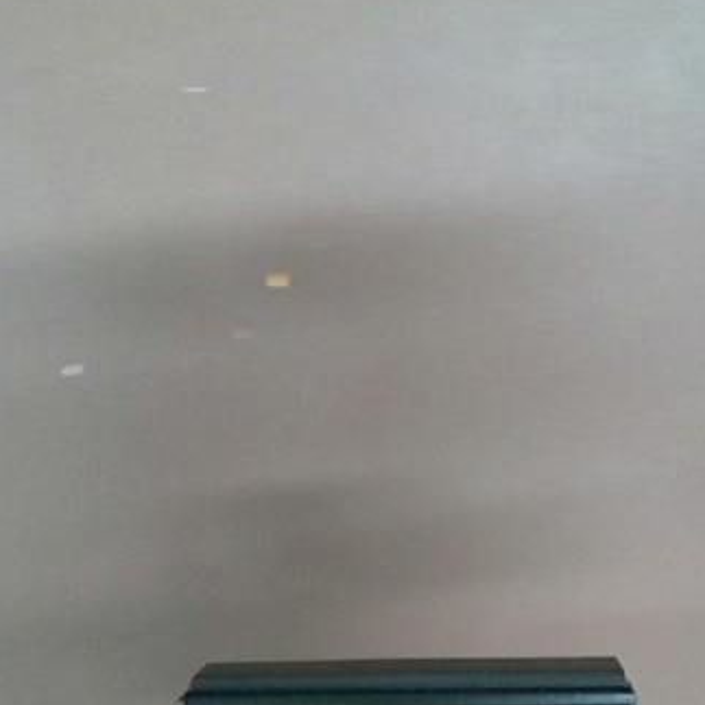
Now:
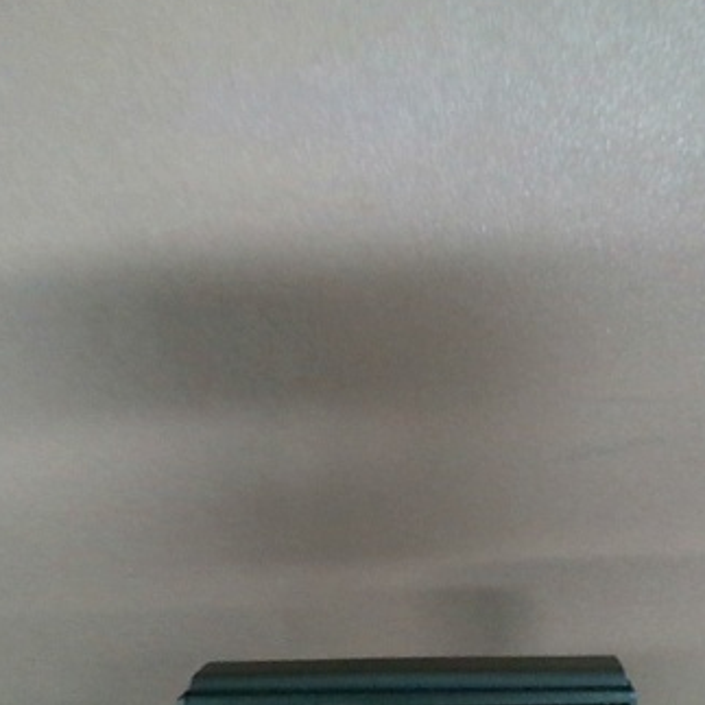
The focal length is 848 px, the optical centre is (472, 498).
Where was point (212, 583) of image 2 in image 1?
[567, 534]
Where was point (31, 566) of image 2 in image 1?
[463, 525]
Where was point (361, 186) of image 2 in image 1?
[675, 314]
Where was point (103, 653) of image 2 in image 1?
[497, 575]
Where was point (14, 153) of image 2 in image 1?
[485, 300]
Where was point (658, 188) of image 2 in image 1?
out of view
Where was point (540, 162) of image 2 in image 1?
out of view
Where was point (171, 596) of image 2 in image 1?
[542, 541]
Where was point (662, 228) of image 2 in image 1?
out of view
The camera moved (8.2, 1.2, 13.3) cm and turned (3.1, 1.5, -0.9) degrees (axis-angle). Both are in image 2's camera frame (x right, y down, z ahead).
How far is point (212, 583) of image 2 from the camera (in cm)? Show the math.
In image 1: (567, 534)
Lens distortion: small
With the camera's turn undone = (567, 534) rotated by (-3.1, -1.5, 0.9) degrees = (544, 581)
Parallax in x = 544 - 212 = 332 px
Pixels from centre = 544 - 472 = 72 px
Depth = (focal length · move right - pixels from centre · move ahead) / parallax = (848 · 8.2 - 72 · 13.3) / 332 = (6953.6 - 957.6) / 332 = 5996 / 332 = 18.1 cm
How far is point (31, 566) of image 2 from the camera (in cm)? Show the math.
In image 1: (463, 525)
Lens distortion: small
With the camera's turn undone = (463, 525) rotated by (-3.1, -1.5, 0.9) degrees = (440, 571)
Parallax in x = 440 - 31 = 409 px
Pixels from centre = 440 - 472 = -32 px
Depth = (focal length · move right - pixels from centre · move ahead) / parallax = (848 · 8.2 - (-32) · 13.3) / 409 = (6953.6 - (-425.6)) / 409 = 7379.2 / 409 = 18.0 cm
